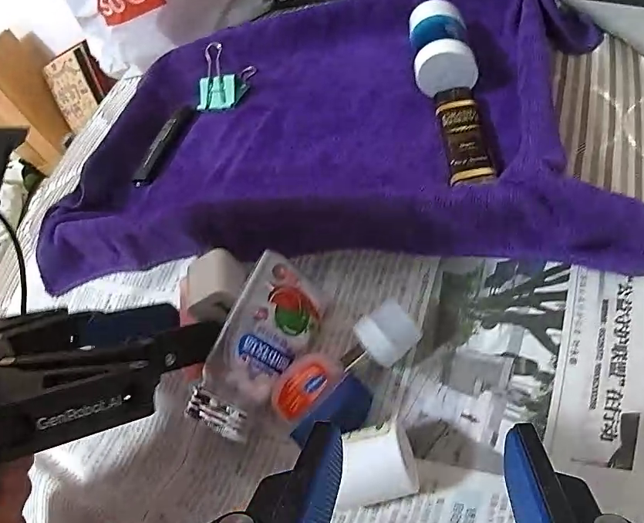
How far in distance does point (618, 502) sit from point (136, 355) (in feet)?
0.630

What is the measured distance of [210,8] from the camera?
43.0 centimetres

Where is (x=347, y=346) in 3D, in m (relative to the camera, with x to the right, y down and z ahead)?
(0.011, 0.038, 0.211)

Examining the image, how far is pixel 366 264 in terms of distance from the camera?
0.230 m

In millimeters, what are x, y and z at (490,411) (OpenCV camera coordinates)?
(65, 58, 169)

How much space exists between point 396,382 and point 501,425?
0.048 metres

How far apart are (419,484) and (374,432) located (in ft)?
0.100

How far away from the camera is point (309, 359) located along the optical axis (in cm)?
19.6

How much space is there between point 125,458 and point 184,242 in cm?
12.5

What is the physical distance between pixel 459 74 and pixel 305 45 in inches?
6.23

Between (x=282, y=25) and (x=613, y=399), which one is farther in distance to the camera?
(x=282, y=25)

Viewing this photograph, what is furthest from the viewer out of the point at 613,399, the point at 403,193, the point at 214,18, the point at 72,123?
the point at 72,123

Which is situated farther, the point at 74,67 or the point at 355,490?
the point at 74,67

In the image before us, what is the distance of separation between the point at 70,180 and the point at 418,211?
1.315 feet

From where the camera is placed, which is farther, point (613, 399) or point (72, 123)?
point (72, 123)

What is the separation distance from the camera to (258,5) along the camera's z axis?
1.477 feet

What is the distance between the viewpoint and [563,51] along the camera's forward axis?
26.5 cm

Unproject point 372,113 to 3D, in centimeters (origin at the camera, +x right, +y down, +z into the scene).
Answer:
(2.8, -9.3, 28.7)

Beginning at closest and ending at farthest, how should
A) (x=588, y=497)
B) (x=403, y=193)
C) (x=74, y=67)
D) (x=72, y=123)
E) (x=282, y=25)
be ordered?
1. (x=588, y=497)
2. (x=403, y=193)
3. (x=282, y=25)
4. (x=74, y=67)
5. (x=72, y=123)

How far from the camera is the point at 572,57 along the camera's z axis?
0.261 metres

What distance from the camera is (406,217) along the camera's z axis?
201 millimetres

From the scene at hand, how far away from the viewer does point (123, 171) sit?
0.367 meters

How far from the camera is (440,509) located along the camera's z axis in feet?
0.510
